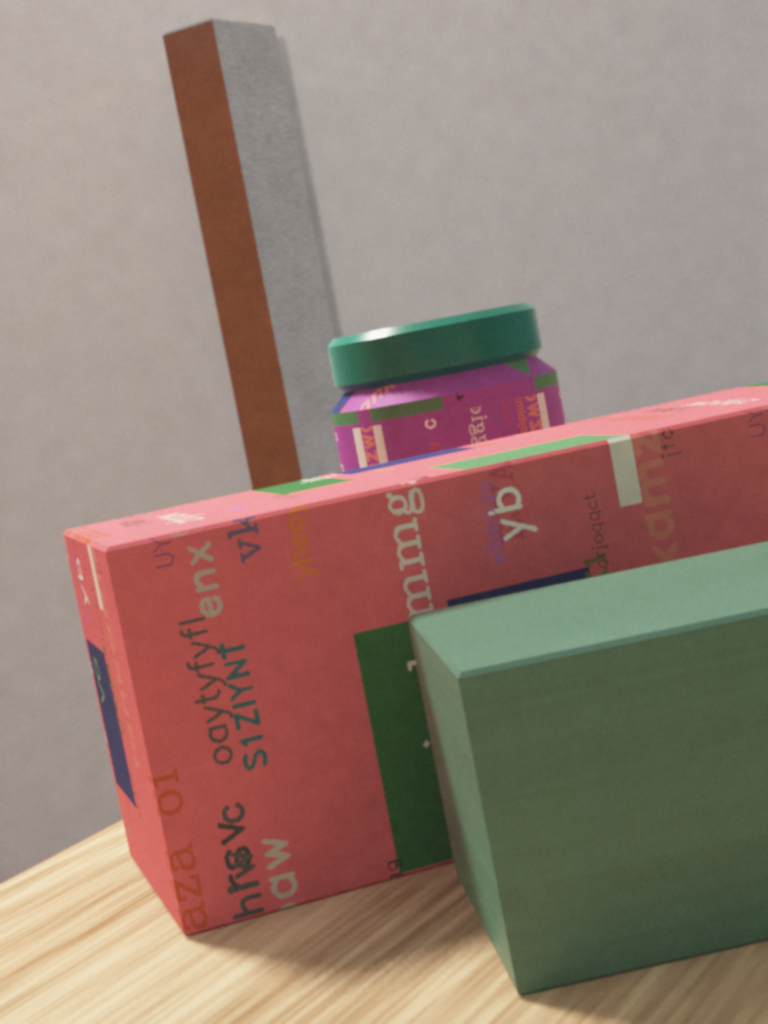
Q1. What depth does the camera see the point at x=735, y=357 at? No need to be exact.
A1. 3.0 m.

Q2. I want to know how far the point at x=142, y=744 is from the camera. No need to be exact.
A2. 0.3 m.

Q3. Checking: how far is the point at x=422, y=758 from my camera right now? No need to be exact.
A3. 0.3 m.

